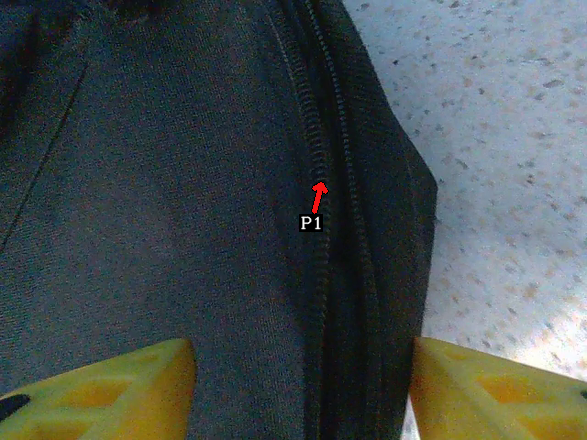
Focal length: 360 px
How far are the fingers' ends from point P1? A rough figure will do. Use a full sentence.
From the fingertips, the distance to point P1 comes to 4 centimeters.

